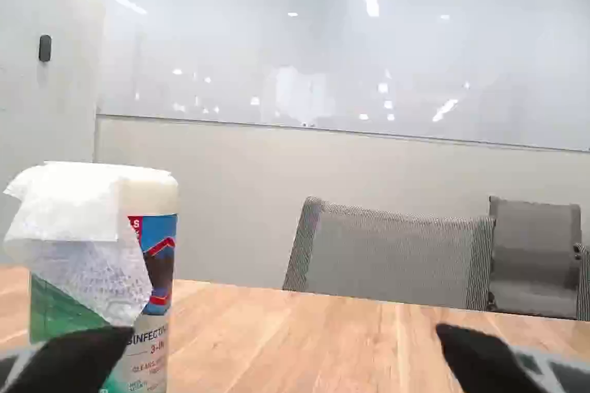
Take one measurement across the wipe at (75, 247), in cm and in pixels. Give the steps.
True size ≈ 7.7 cm
Edge pixels: (19, 263), (135, 231)
Size in the image = sqrt((135 - 19)^2 + (263 - 231)^2) = 120 px
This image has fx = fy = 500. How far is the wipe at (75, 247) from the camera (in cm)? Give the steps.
Depth = focal length * true size / size in the image = 500 * 7.7 / 120 = 32.1 cm
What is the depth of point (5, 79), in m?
2.126
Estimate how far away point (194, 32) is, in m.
2.865
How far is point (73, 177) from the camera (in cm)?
33.0
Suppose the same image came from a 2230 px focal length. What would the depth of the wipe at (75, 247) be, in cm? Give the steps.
Depth = focal length * true size / size in the image = 2230 * 7.7 / 120 = 143.1 cm
